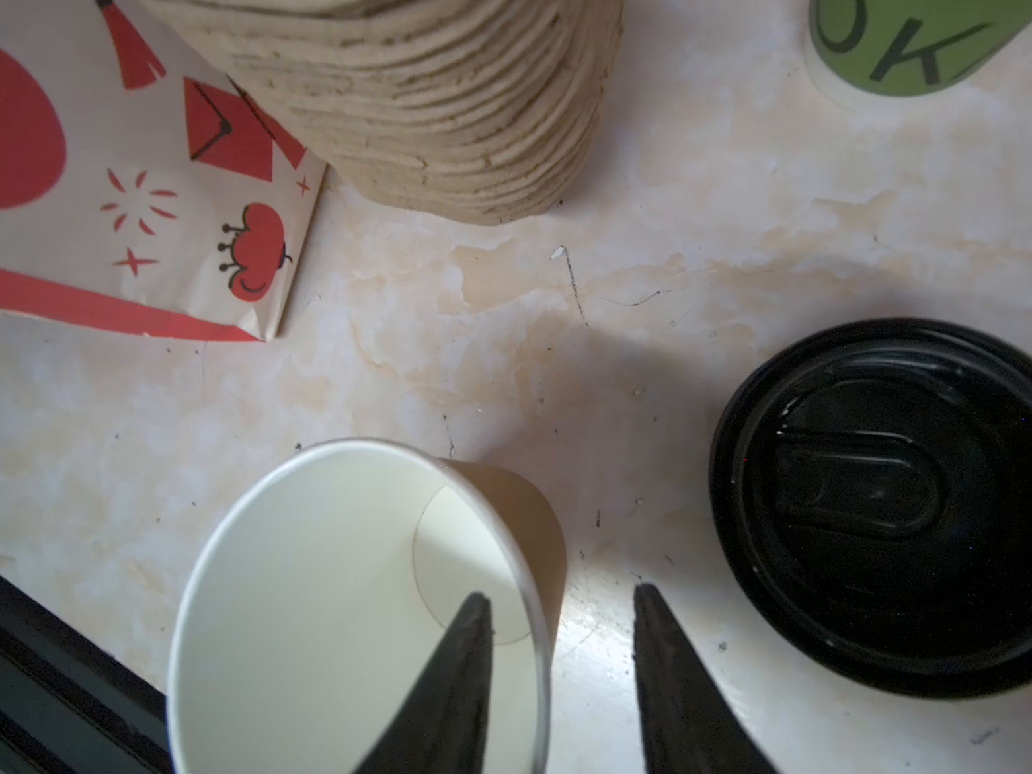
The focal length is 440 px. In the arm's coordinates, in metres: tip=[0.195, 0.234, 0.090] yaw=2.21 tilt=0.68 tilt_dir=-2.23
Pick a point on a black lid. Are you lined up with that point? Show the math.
Black lid: pixel (917, 509)
Spot straight below the gripper: (608, 543)
Error right in the image: about 0.099 m
Error up in the image: about 0.017 m
Image right, in the arm's axes = (cos(yaw), sin(yaw)) = (cos(2.21), sin(2.21)) = (-0.597, 0.803)
Image up, in the arm's axes = (-sin(yaw), cos(yaw)) = (-0.803, -0.597)
Move = error right * image right + error up * image up = 0.099 * (-0.597, 0.803) + 0.017 * (-0.803, -0.597) = (-0.073, 0.069) m
New position = tip + move = (0.195, 0.234) + (-0.073, 0.069) = (0.122, 0.303) m
Length of the move = sqrt((-0.073)^2 + 0.069^2) = 0.100 m
Lined up (within 0.02 m)? 0.100 >= 0.02, so no
